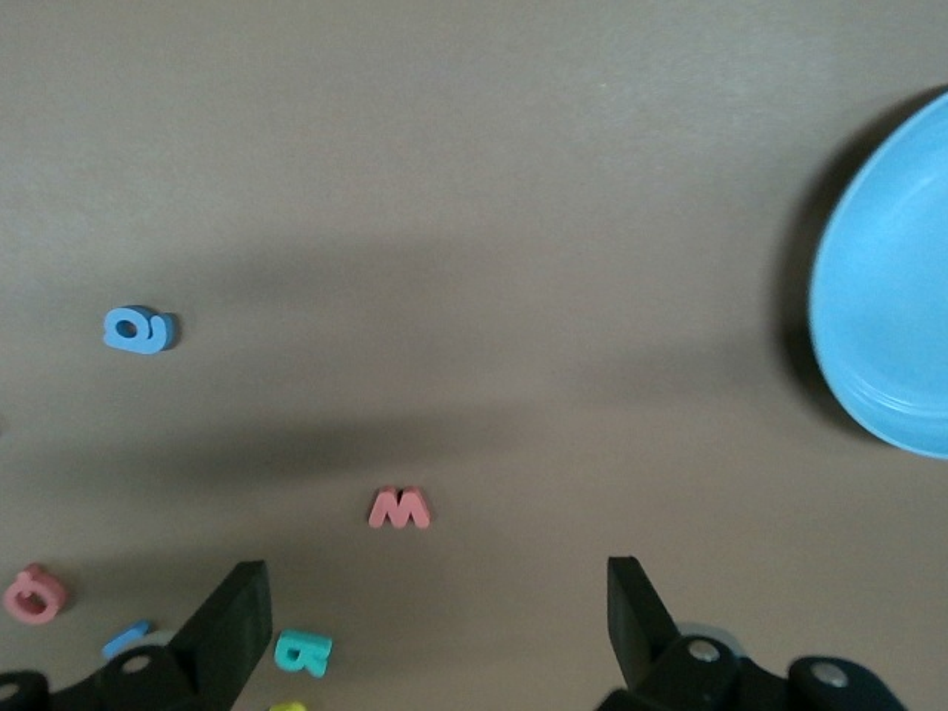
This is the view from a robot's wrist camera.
fingertip offset to the blue plate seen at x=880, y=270 (cm)	right: 22.4, up: 9.0 and forward: 14.4
Euclidean distance to the pink zigzag letter from fingertips (cm)	18.0
